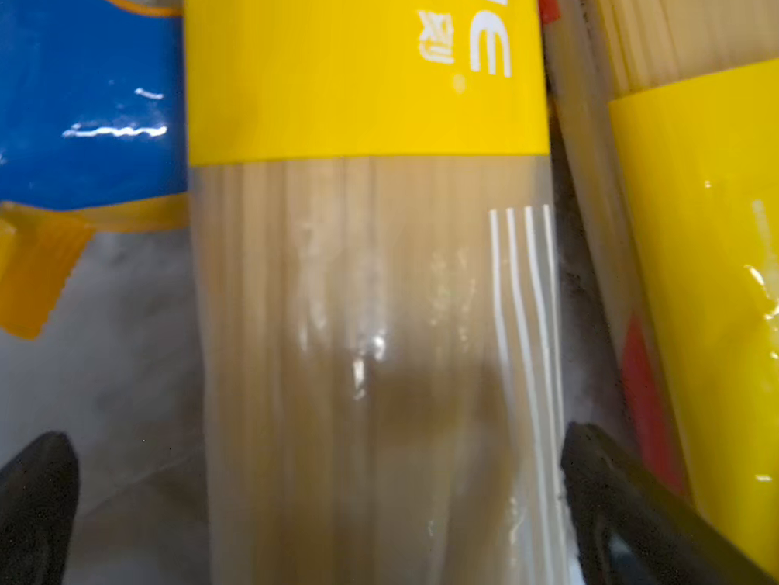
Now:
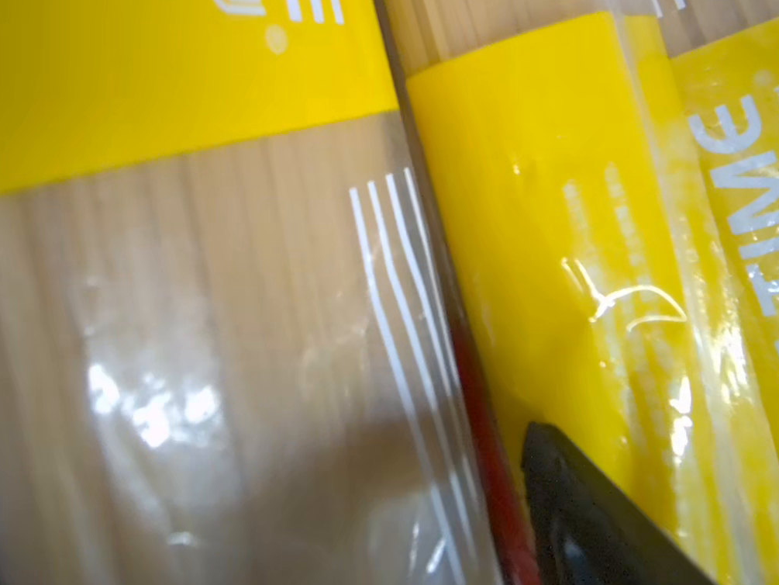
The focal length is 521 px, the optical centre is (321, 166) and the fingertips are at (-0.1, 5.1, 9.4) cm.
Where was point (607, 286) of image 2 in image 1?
out of view
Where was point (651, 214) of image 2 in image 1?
out of view
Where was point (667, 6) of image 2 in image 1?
out of view
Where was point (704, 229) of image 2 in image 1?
out of view
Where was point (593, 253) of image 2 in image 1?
[774, 260]
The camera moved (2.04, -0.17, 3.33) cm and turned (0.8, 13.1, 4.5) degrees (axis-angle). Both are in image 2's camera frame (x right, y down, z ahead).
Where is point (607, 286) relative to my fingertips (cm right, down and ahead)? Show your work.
In image 1: out of view, so can't triangulate
Estimated depth ≈ 9.2 cm
Right of the camera = (x - centre x) × depth / focal length = (607 - 321) × 9.2 / 521 = 5.1 cm
Down from the camera = (y - centre y) × depth / focal length = (286 - 166) × 9.2 / 521 = 2.1 cm
Offset = (right, down, depth) - fingertips = (5.1, 2.1, 9.2) - (-0.1, 5.1, 9.4) = (5.2, -3.0, -0.2) cm
Would closing now pinch that exact spot? no
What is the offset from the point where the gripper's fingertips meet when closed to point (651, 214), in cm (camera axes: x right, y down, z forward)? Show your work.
In image 1: out of view, so can't triangulate
Estimated depth ≈ 9.6 cm
Right of the camera = (x - centre x) × depth / focal length = (651 - 321) × 9.6 / 521 = 6.1 cm
Down from the camera = (y - centre y) × depth / focal length = (214 - 166) × 9.6 / 521 = 0.9 cm
Offset = (right, down, depth) - fingertips = (6.1, 0.9, 9.6) - (-0.1, 5.1, 9.4) = (6.2, -4.2, 0.2) cm
Would closing now pinch that exact spot? no
